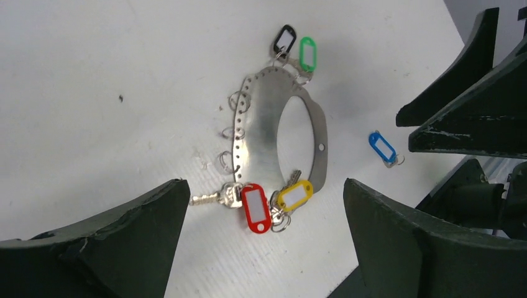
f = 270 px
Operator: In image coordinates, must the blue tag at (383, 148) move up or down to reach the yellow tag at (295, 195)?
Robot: down
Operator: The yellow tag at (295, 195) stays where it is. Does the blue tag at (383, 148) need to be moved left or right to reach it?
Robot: left
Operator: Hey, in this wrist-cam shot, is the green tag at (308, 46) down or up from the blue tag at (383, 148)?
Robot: up
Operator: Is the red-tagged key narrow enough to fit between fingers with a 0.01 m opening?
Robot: no
